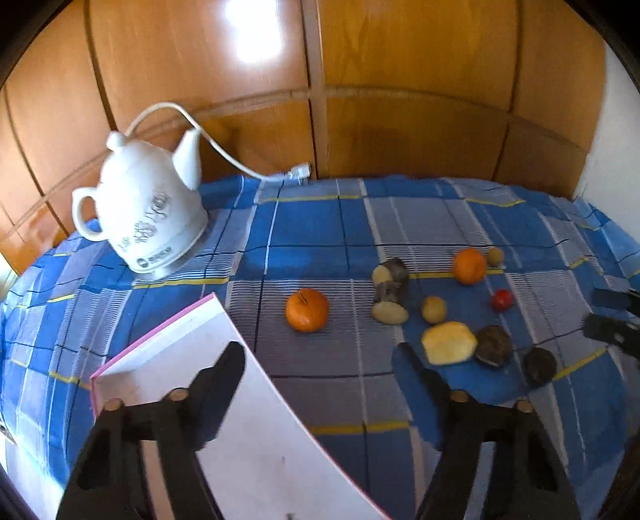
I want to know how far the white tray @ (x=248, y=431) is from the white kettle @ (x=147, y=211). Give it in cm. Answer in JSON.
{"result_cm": 25.4}

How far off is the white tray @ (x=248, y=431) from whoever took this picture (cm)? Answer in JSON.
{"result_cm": 16.7}

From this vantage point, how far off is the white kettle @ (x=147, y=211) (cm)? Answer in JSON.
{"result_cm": 22.8}

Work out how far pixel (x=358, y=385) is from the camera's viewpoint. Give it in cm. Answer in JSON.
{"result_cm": 19.3}

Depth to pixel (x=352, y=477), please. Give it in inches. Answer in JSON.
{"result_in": 5.6}

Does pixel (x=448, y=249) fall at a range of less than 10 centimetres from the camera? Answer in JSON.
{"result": false}

